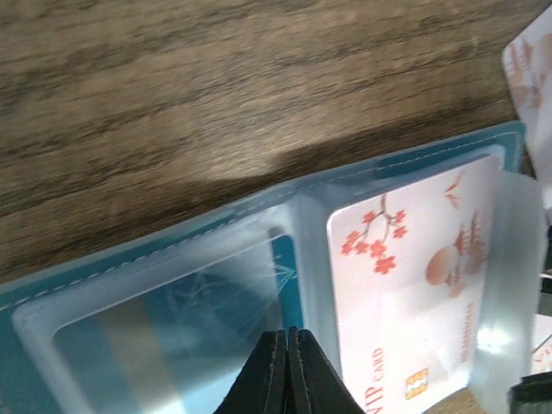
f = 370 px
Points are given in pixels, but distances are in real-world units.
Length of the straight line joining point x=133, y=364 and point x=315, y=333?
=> 4.7 cm
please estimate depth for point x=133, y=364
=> 8.2 cm, roughly.
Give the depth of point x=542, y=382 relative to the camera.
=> That's 8.4 cm.
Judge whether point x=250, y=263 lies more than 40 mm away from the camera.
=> yes
